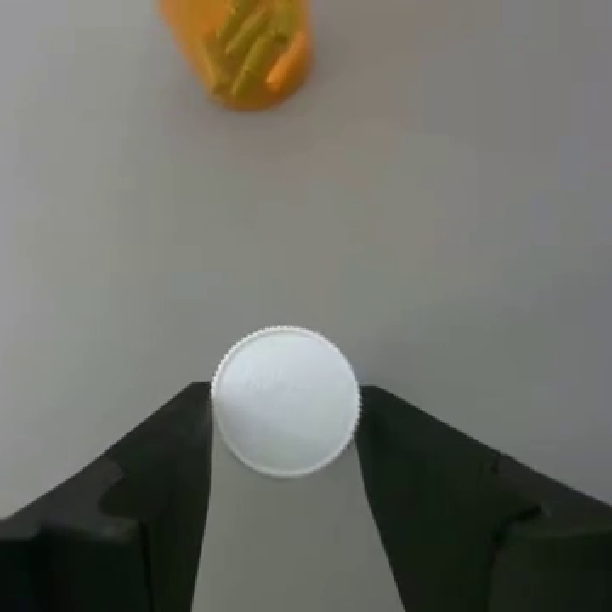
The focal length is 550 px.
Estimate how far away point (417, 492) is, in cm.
7.8
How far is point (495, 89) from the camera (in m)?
0.15
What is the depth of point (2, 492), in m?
0.16
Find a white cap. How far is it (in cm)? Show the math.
Pixel: (286, 388)
Opposite edges: (232, 348), (339, 455)
Span in the image = sqrt((339 - 232)^2 + (455 - 348)^2) = 151 px
Physical span: about 2.5 cm
Depth = focal length * physical span / span in the image = 550 * 2.5 / 151 = 9.1 cm
